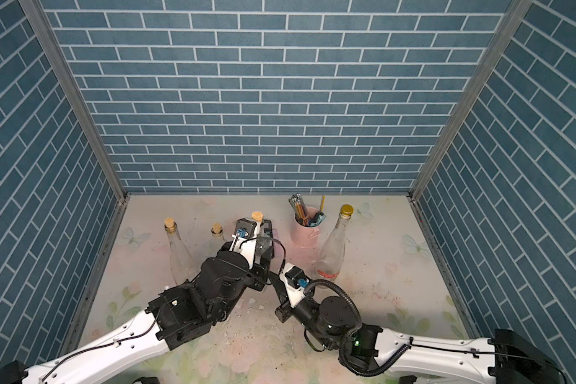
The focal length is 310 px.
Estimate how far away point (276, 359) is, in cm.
84.4
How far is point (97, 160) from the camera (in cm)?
110.7
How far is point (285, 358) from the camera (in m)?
0.844
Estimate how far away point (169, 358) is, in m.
0.840
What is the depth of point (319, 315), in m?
0.570
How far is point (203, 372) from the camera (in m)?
0.821
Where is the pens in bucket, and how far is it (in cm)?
(302, 216), 101.0 cm
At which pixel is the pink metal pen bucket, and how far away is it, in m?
(304, 237), 1.014 m
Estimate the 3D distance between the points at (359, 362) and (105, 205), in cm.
101.9
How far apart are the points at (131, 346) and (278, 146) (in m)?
0.840
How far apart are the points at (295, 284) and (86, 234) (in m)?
0.781
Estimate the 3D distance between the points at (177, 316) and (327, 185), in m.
0.923
